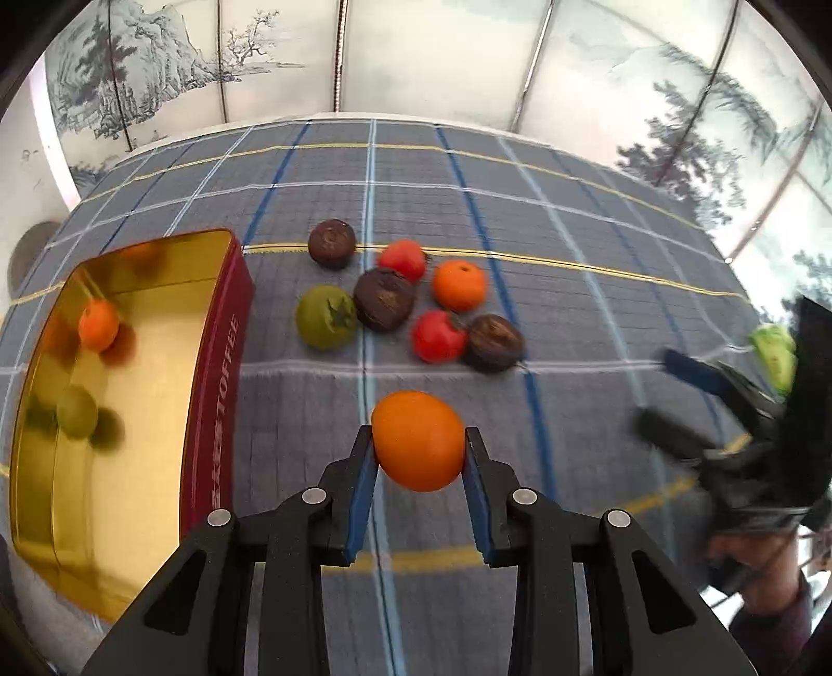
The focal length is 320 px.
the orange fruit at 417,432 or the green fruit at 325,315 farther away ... The green fruit.
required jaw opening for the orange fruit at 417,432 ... 31 millimetres.
